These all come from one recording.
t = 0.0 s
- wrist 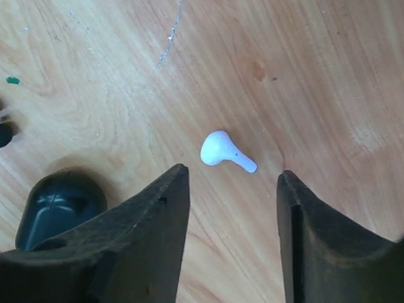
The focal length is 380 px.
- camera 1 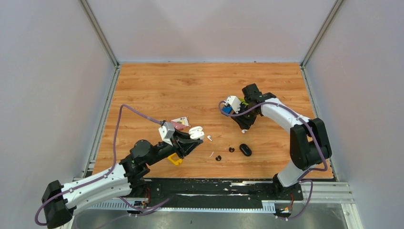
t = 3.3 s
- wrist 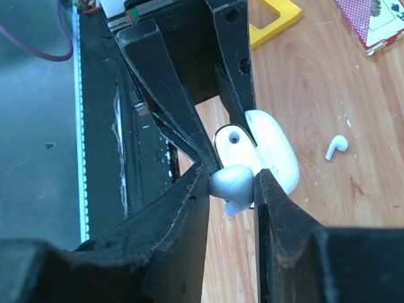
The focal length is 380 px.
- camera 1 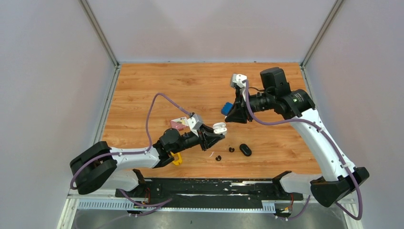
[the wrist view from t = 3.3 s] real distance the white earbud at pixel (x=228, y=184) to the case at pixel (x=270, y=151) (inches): 2.8
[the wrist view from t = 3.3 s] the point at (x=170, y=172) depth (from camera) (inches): 19.2
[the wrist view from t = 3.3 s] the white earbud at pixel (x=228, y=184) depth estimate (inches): 5.5
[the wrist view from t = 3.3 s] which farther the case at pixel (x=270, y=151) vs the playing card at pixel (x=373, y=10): playing card
